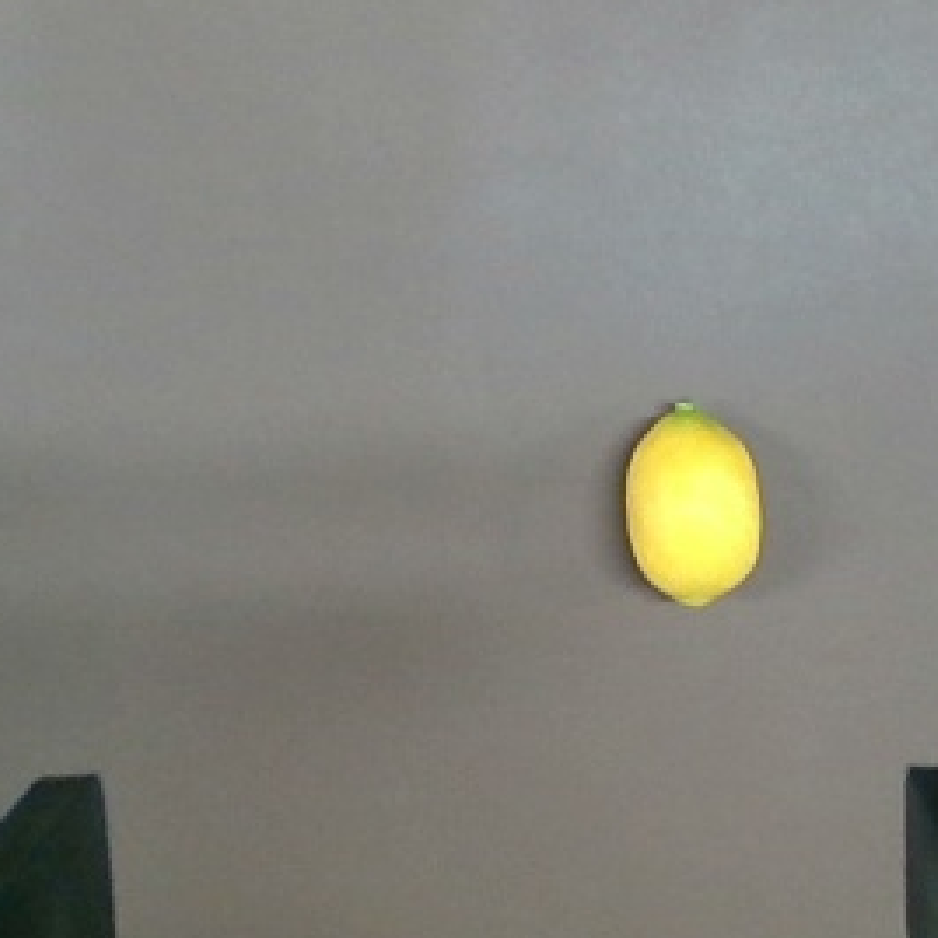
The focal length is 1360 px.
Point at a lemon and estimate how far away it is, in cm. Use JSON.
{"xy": [687, 484], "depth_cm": 59.8}
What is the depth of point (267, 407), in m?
0.66
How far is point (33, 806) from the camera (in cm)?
14.0
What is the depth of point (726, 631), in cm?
65.8
